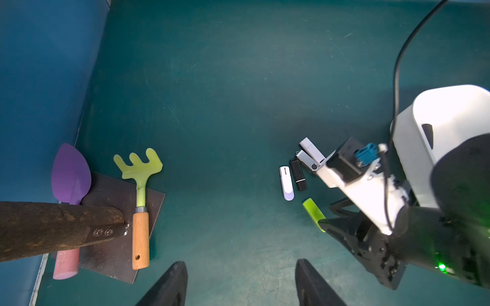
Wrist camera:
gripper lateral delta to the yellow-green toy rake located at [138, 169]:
0.185 metres left
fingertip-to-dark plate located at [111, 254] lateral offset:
0.215 metres left
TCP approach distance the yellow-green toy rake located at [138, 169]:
0.202 metres
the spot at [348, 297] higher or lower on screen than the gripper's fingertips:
lower
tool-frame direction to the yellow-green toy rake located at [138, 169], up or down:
down
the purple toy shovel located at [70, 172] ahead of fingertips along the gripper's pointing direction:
0.196 metres
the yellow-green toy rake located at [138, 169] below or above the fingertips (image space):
above
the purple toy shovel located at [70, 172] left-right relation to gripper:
left
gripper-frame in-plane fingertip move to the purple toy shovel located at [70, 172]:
0.302 metres left and 0.067 metres down
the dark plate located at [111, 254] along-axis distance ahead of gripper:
0.121 metres
